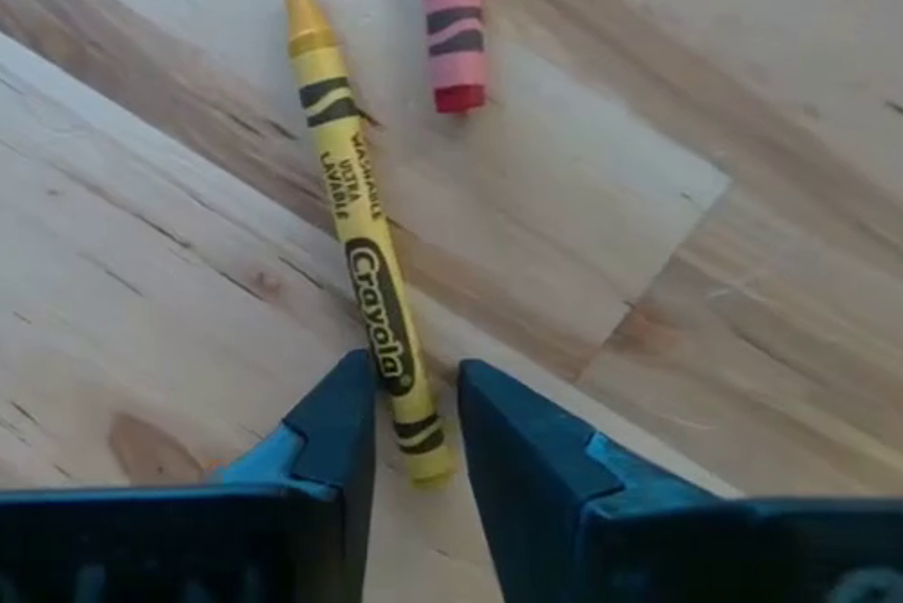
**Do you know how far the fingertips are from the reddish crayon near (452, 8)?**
2.5 inches.

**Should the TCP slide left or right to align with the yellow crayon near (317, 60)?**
Left.

